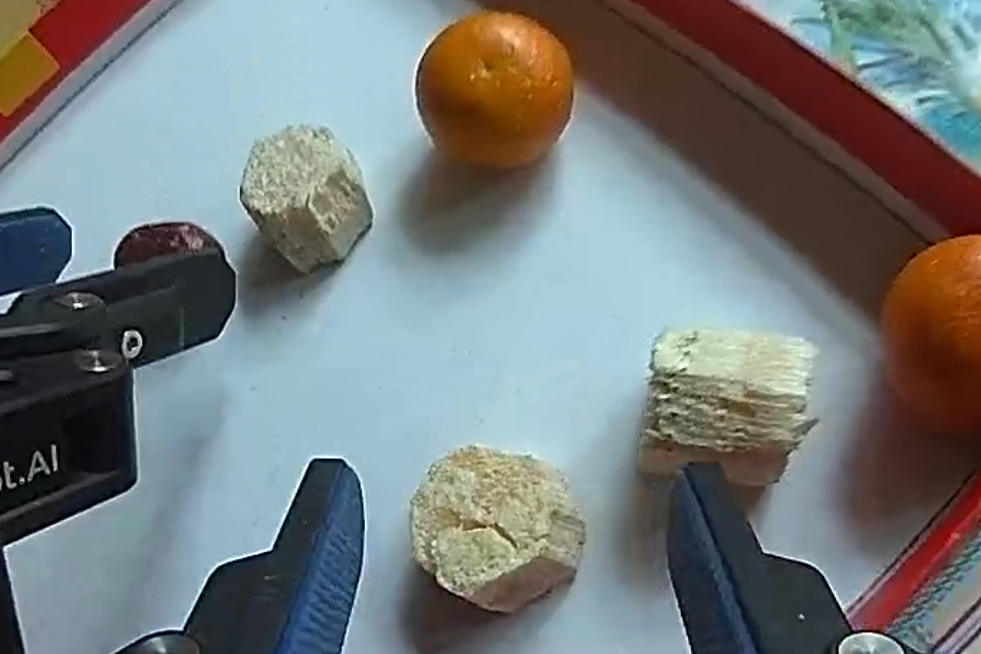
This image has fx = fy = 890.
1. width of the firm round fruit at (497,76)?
33 mm.
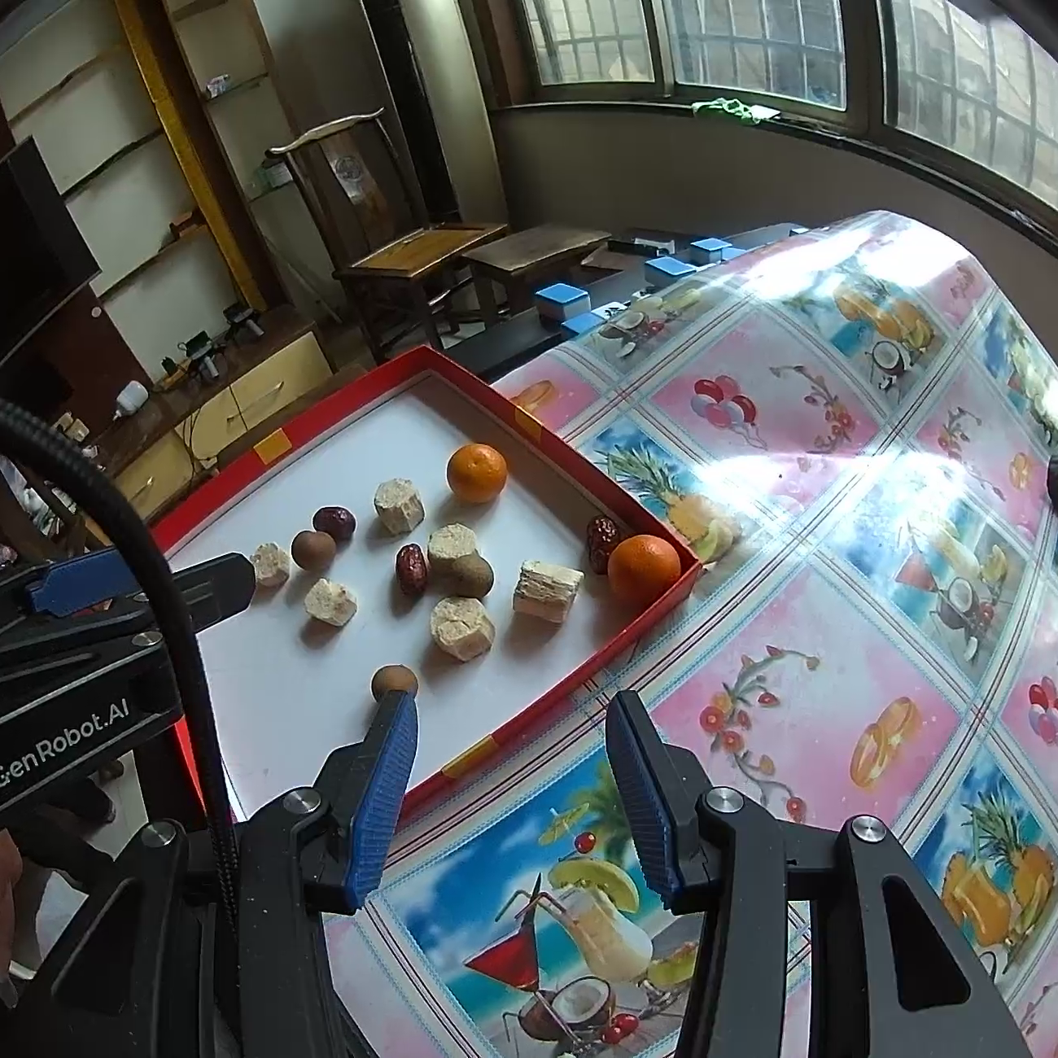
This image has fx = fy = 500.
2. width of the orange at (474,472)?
33 mm.
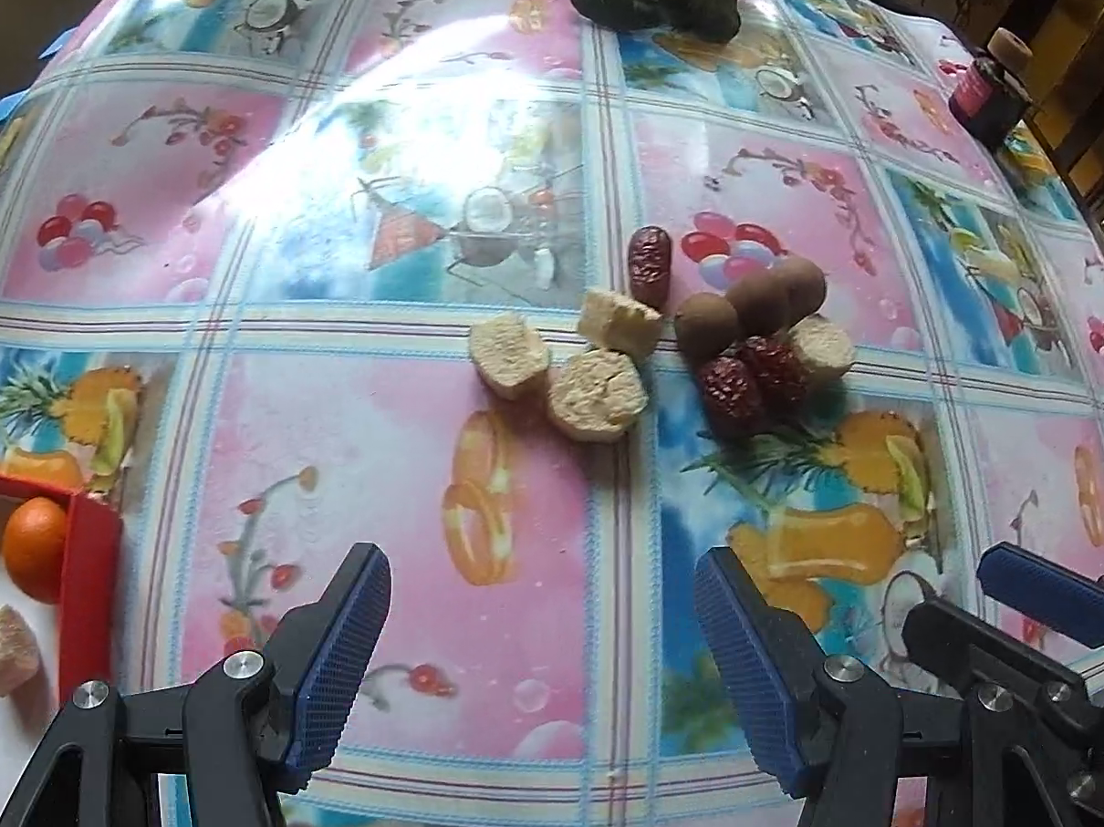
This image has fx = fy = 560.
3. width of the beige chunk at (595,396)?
30 mm.
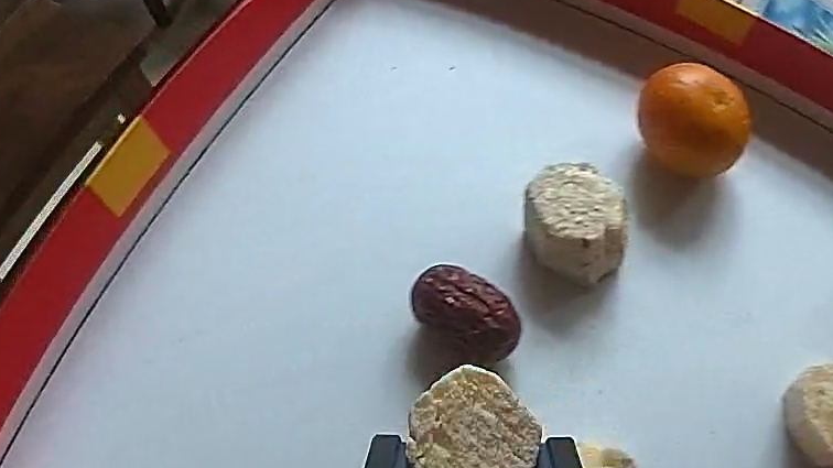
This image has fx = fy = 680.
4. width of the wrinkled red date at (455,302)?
17 mm.
